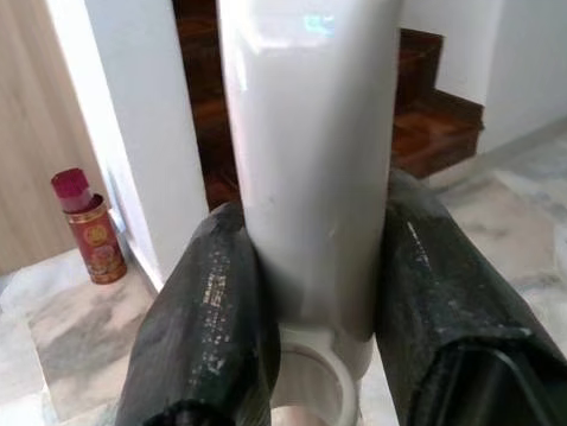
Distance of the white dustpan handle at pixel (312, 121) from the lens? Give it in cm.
5.8 centimetres
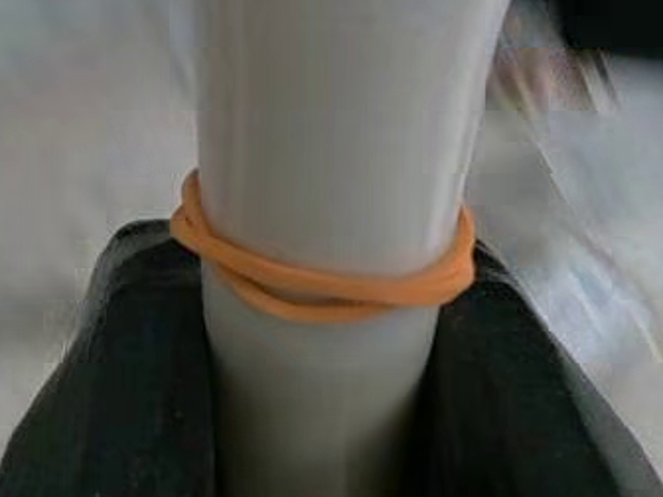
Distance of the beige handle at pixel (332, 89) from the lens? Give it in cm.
5.5 centimetres
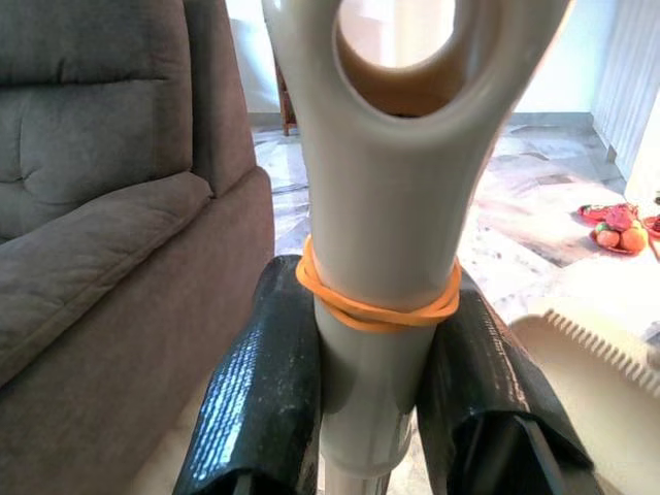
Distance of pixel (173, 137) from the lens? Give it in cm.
81.4 centimetres
